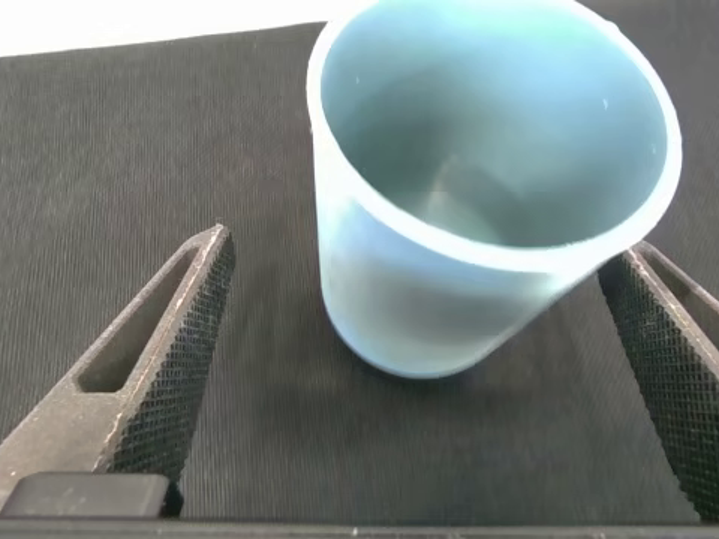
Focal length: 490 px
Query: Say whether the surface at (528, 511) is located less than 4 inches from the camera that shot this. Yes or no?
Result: no
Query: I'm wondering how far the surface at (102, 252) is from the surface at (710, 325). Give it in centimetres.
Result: approximately 19.1 centimetres
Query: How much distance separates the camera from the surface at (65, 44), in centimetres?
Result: approximately 23.3 centimetres
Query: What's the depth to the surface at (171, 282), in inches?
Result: approximately 4.0 inches
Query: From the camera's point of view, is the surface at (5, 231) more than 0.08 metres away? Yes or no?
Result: yes
